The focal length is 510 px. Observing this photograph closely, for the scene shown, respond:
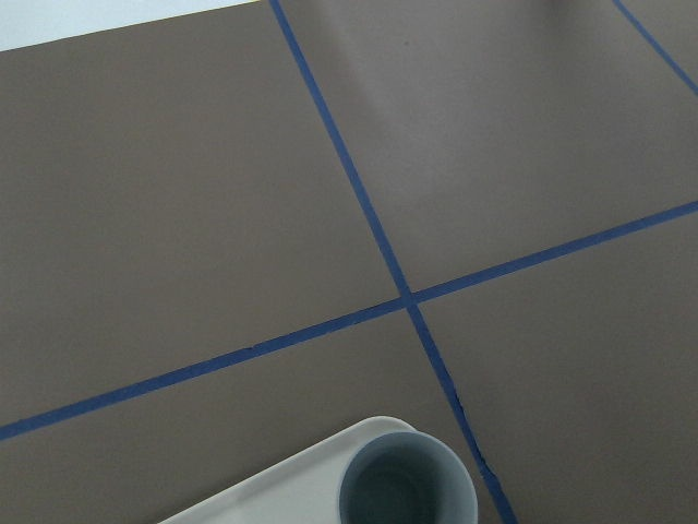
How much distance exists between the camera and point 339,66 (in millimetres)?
538

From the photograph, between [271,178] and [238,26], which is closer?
[271,178]

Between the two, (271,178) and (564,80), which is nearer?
(271,178)

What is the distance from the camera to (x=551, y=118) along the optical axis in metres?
0.52

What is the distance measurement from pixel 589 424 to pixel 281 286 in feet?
0.86

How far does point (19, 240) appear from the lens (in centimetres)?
42.9

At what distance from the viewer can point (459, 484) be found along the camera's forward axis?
29.3 centimetres

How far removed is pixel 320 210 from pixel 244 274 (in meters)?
0.09

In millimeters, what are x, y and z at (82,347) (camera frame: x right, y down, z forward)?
(-206, 64, 391)

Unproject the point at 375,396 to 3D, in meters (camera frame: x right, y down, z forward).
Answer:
(0.020, 0.100, 0.384)

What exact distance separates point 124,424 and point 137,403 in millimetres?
16

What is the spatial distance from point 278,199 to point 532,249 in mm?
231

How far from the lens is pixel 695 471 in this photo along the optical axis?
37.0cm

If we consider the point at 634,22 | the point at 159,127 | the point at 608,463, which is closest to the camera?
the point at 608,463

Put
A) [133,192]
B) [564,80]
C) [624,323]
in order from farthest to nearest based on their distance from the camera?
[564,80]
[133,192]
[624,323]

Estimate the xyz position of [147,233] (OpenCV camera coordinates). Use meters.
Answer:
(-0.174, -0.028, 0.438)

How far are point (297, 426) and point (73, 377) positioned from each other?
0.17 m

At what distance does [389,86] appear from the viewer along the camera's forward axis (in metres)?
0.53

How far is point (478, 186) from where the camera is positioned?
0.48 meters

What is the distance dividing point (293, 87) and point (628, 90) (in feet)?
1.17

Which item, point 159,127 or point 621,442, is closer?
point 621,442

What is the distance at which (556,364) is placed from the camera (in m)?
0.40

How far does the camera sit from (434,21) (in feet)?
1.89
